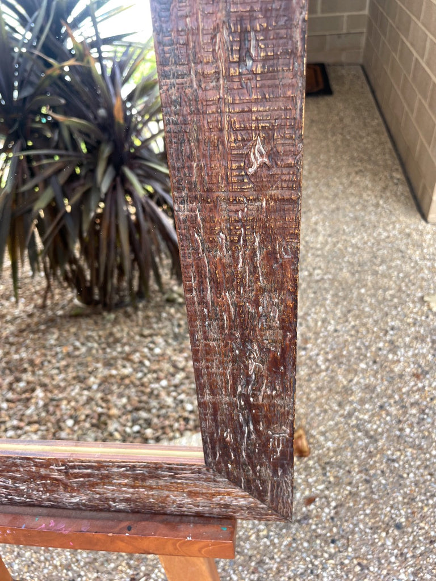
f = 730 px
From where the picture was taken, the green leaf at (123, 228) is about 7.5 ft away.
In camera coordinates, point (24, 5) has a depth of 7.2 ft.
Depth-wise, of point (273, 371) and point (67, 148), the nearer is point (273, 371).
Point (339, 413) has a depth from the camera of 7.0 ft.
